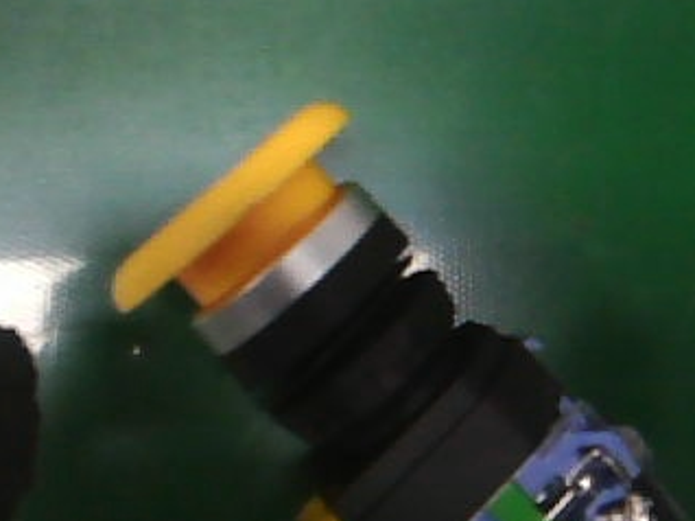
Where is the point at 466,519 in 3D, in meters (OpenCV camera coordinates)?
(0.014, 0.030, 0.129)

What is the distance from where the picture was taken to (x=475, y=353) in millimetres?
134

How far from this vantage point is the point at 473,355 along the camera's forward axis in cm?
13.4

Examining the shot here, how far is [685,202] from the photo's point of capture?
174mm

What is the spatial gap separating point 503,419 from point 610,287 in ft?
0.166

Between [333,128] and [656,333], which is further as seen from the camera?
[656,333]

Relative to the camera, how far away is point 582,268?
6.77 inches

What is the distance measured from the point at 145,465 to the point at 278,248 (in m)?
0.048

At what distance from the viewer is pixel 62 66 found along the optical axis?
0.544 ft

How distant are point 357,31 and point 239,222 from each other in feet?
0.158

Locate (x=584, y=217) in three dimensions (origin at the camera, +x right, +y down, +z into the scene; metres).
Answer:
(0.039, -0.007, 0.172)

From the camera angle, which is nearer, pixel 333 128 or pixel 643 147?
pixel 333 128

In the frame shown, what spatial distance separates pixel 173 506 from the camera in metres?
0.166

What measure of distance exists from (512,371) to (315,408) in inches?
0.97

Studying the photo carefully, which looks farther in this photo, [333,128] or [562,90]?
[562,90]

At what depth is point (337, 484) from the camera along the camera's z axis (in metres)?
0.137

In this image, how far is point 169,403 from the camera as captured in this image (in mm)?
166

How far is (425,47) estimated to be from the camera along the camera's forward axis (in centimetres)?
17.1

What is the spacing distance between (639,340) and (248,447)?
0.210ft

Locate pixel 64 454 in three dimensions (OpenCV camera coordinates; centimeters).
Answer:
(-4.1, 2.8, 16.4)

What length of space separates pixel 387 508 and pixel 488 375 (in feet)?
0.064
